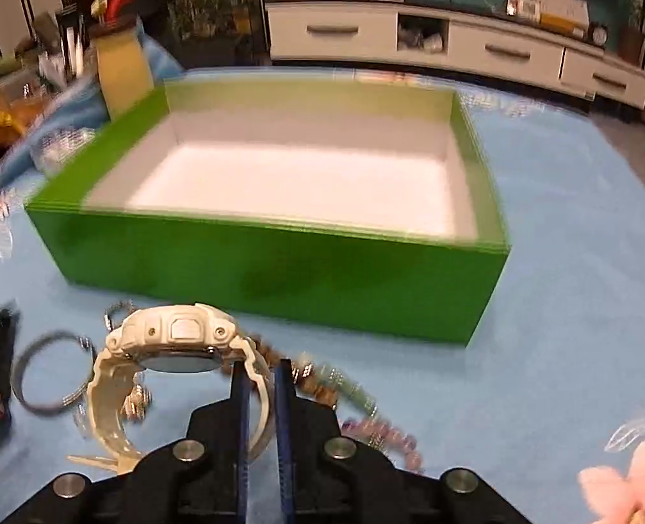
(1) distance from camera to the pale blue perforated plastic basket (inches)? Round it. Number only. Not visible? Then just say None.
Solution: None
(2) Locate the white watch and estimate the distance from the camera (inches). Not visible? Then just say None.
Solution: (174, 361), 5 in
